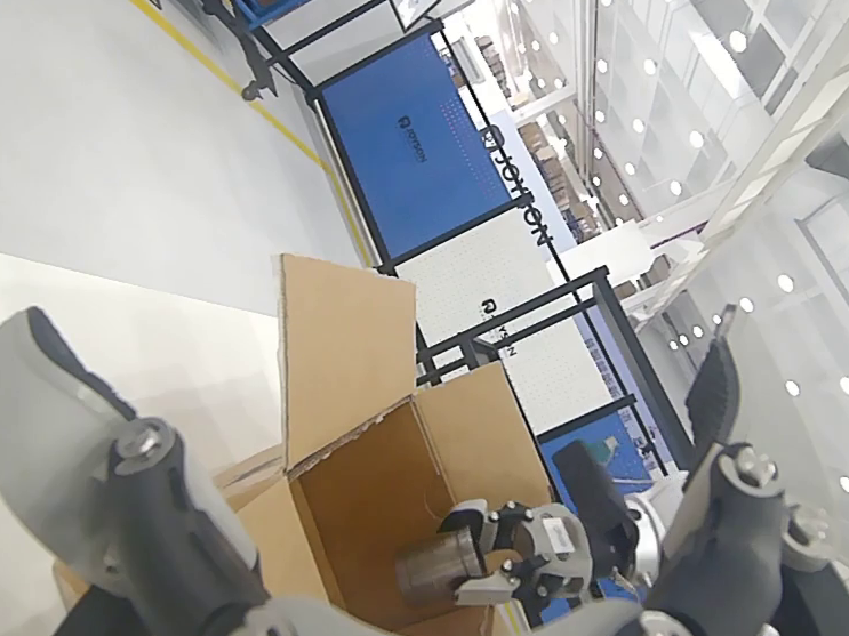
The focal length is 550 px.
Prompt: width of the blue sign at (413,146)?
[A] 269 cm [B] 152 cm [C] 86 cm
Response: C

